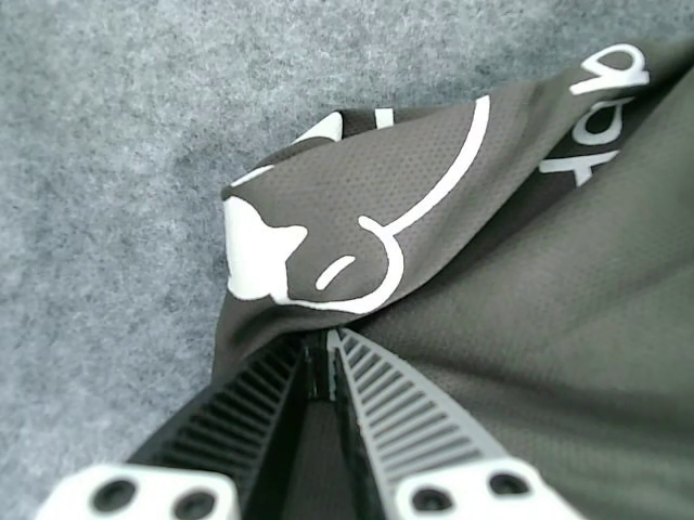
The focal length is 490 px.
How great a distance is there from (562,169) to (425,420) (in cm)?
7.8

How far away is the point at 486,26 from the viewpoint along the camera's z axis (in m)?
0.142

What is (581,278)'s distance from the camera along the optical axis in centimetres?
12.8

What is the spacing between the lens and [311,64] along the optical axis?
0.459 ft

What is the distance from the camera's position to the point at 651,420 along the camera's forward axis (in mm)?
135

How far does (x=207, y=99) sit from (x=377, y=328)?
0.080 meters

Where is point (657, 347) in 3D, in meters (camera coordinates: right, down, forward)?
(0.084, 0.024, 0.130)

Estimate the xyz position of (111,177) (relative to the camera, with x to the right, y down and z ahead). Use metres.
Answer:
(-0.063, -0.022, 0.137)

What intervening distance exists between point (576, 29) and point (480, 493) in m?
0.130

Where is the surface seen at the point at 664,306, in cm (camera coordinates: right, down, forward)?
(8.5, 1.3, 13.0)

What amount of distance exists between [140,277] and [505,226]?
0.331 ft

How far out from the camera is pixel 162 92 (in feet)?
0.453

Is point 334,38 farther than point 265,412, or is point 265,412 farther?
point 334,38

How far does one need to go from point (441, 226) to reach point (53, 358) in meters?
0.110

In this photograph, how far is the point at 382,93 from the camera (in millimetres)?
141

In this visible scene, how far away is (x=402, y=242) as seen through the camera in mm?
120

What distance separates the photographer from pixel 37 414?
13.6 centimetres

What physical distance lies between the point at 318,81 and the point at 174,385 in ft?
0.309

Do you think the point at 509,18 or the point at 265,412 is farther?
the point at 509,18

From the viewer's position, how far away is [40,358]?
0.446ft
